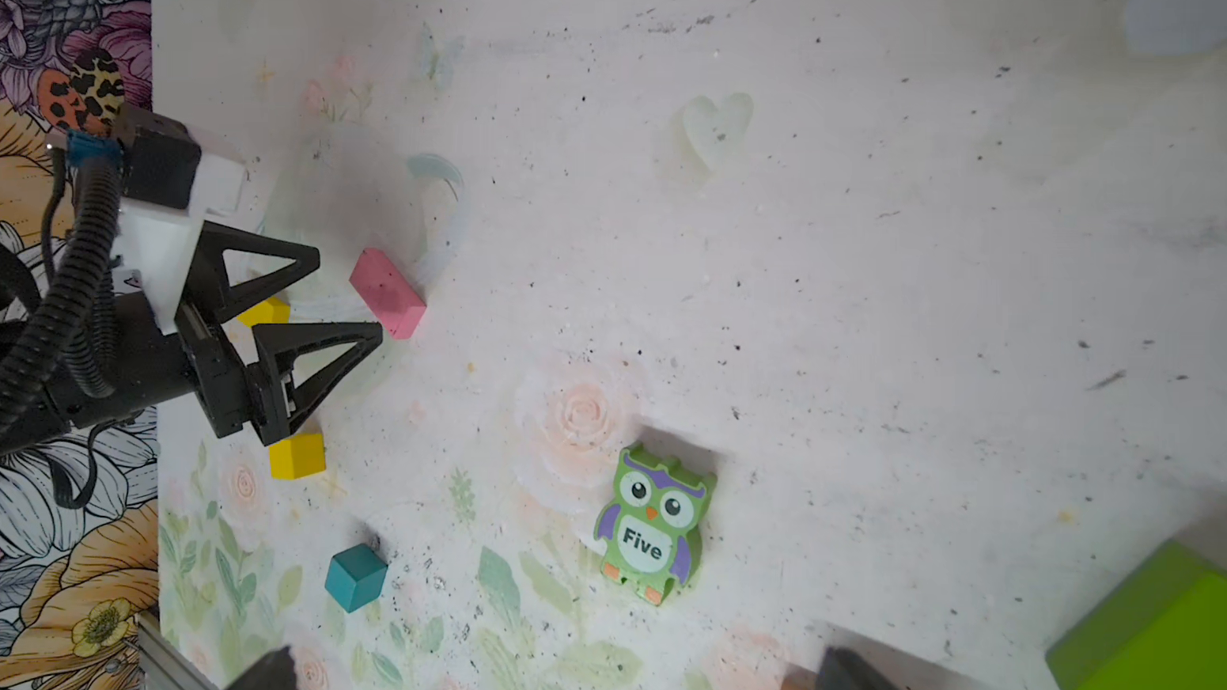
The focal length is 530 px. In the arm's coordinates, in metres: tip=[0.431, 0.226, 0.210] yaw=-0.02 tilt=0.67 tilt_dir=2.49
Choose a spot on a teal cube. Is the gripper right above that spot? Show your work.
Teal cube: pixel (358, 571)
Going straight down, the gripper lands at: (768, 455)
Error right in the picture ~ -0.282 m
Error up in the picture ~ -0.111 m
Picture right, in the arm's axes = (cos(yaw), sin(yaw)) = (cos(-0.02), sin(-0.02)) = (1.000, -0.020)
Picture up, in the arm's axes = (-sin(yaw), cos(yaw)) = (0.020, 1.000)
Move = error right * picture right + error up * picture up = -0.282 * (1.000, -0.020) + (-0.111) * (0.020, 1.000) = (-0.284, -0.105) m
New position = tip + move = (0.431, 0.226) + (-0.284, -0.105) = (0.147, 0.121) m
Length of the move = sqrt((-0.284)**2 + (-0.105)**2) = 0.303 m
Lined up (within 0.02 m)? 0.303 >= 0.02, so no
